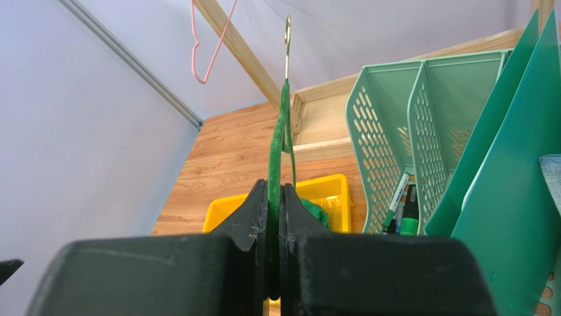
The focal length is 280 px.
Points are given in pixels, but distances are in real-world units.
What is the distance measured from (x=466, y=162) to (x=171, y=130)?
1.085 m

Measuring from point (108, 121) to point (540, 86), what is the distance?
3.419 ft

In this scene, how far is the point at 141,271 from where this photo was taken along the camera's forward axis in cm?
3.2

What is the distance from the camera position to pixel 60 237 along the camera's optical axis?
783 millimetres

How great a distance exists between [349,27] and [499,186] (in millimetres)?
623

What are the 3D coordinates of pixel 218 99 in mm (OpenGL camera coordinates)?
(-225, 221, -1083)

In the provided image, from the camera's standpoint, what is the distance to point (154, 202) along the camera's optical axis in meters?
1.031

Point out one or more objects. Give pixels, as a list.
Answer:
- hanger (275, 165)

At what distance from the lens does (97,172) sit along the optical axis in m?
0.882

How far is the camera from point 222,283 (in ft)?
0.115

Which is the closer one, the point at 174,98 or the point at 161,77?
the point at 161,77

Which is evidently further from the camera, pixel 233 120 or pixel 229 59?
pixel 233 120

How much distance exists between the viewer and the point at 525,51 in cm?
23.7

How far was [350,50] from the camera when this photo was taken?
2.558ft

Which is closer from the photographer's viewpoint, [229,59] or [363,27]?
[363,27]

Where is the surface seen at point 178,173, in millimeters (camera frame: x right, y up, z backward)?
(-394, -66, -1132)

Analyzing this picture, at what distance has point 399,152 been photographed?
53.0 centimetres

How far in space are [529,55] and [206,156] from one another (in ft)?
2.973
